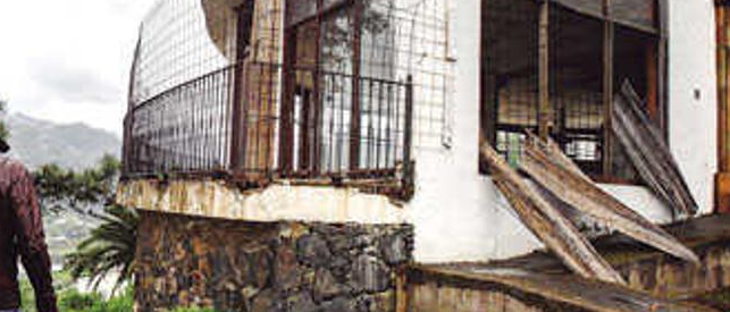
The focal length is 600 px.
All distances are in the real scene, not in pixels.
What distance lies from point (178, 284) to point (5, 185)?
3.70m

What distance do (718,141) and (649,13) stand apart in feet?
6.30

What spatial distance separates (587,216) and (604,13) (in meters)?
2.52

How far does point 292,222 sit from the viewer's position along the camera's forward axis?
4746mm

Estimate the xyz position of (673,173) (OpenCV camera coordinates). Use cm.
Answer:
(326, 19, 768)

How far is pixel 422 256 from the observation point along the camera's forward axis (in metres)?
5.19

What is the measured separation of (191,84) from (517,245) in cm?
338

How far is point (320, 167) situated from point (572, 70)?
5990mm

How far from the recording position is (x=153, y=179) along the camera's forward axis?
6186 millimetres

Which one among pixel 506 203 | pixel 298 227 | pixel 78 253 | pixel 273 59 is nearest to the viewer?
pixel 298 227

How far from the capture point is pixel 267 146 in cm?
465

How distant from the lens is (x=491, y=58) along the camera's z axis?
35.7 feet

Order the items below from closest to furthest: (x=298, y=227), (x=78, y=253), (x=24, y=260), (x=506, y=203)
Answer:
1. (x=24, y=260)
2. (x=298, y=227)
3. (x=506, y=203)
4. (x=78, y=253)

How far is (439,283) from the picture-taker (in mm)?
4808

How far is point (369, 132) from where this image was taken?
18.4ft

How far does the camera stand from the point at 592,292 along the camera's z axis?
4.46 meters

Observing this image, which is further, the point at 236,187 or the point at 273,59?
the point at 273,59

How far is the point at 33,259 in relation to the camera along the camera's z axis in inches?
102

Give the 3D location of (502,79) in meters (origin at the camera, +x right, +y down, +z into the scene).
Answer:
(2.37, -1.40, 12.07)

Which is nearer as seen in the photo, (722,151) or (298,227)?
(298,227)

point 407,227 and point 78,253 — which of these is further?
point 78,253

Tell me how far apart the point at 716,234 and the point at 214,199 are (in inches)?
193

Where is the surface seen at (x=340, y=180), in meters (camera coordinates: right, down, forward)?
(-0.25, 0.21, 5.16)
